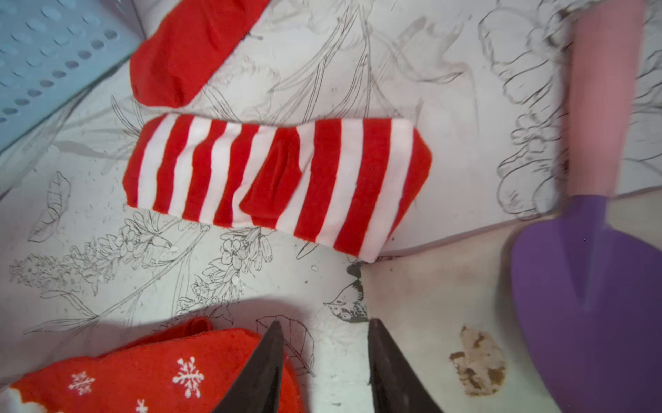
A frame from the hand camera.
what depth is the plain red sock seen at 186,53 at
8 inches
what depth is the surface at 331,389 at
6 inches
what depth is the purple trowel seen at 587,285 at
4 inches
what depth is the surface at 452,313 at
5 inches
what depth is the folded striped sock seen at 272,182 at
6 inches
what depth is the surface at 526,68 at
6 inches
